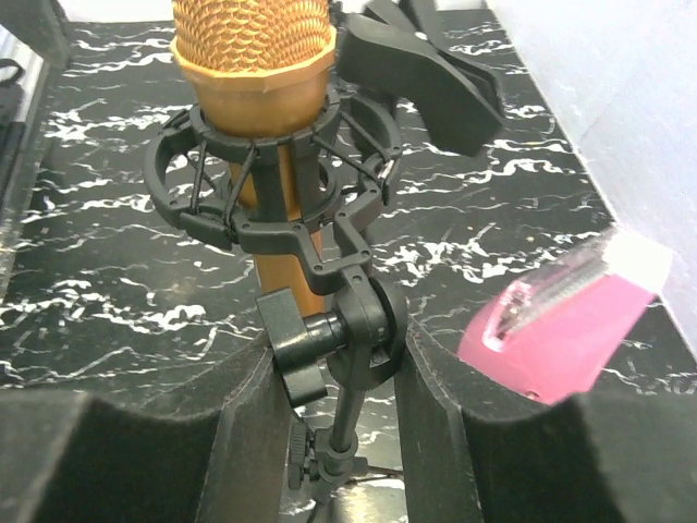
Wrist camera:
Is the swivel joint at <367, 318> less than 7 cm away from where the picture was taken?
no

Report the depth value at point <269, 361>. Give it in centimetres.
approximately 9.9 cm

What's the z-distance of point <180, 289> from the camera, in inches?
approximately 17.6 in

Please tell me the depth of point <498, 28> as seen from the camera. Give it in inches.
approximately 28.9 in

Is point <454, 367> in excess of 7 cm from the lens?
yes

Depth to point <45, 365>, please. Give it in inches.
approximately 15.8 in

